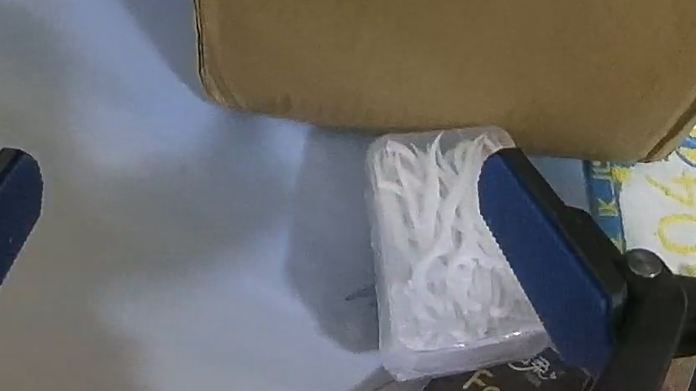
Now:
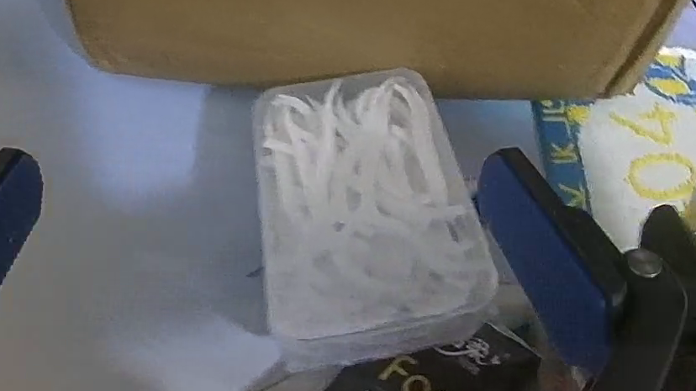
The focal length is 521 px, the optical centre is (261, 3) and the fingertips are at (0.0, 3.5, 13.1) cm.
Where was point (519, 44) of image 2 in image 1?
[587, 114]
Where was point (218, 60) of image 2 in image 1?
[331, 106]
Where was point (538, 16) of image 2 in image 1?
[608, 92]
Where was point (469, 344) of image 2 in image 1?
[534, 361]
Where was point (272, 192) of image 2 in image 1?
[384, 226]
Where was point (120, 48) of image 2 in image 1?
[240, 86]
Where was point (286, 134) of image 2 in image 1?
[397, 177]
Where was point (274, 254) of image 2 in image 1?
[388, 279]
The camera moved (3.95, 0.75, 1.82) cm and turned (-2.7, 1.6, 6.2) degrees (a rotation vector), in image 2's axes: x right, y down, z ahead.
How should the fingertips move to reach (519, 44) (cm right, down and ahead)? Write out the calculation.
Same point in image 1: (587, 114)
Lens distortion: too large to triangulate
Estimated depth ~ 15.4 cm
Right of the camera ~ 8.4 cm
Down from the camera ~ 1.3 cm
Offset = (right, down, depth) - fingertips = (8.4, 1.3, 15.4) - (0.0, 3.5, 13.1) = (8.4, -2.2, 2.3) cm
If I closed now, would that point be between the fingertips? no
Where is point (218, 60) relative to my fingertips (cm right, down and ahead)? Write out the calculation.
Same point in image 1: (331, 106)
Lens distortion: small
Without the rotation = (331, 106) rotated by (2.7, -1.6, -6.2) degrees = (325, 73)
Parallax in x = 325 - 218 = 107 px
Pixels from centre = 325 - 261 = 64 px
Depth = (focal length * move right - pixels from centre * move ahead) / parallax = (521 * 3.95 - 64 * 1.82) / 107 = (2057.95 - 116.48) / 107 = 1941.47 / 107 = 18.1 cm
Right of the camera = (x - centre x) * depth / focal length = (218 - 261) * 18.1 / 521 = -1.5 cm
Down from the camera = (y - centre y) * depth / focal length = (60 - 3) * 18.1 / 521 = 2.0 cm
Offset = (right, down, depth) - fingertips = (-1.5, 2.0, 18.1) - (0.0, 3.5, 13.1) = (-1.5, -1.5, 5.0) cm
If I closed now, would that point be between the fingertips? no
